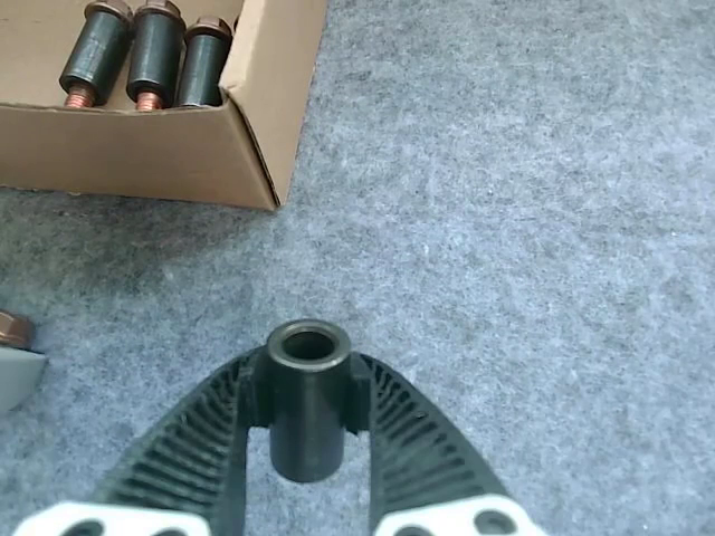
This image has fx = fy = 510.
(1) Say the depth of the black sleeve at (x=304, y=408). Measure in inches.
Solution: ~4.3 inches
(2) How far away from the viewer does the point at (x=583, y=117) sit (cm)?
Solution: ~19.3 centimetres
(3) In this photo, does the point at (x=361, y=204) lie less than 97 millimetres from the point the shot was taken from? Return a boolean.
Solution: false
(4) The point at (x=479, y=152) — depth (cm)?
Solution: ~19.0 centimetres
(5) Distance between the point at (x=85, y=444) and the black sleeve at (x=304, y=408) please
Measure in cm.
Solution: ~9.2 centimetres
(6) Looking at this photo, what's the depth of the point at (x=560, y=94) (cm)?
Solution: ~19.8 centimetres
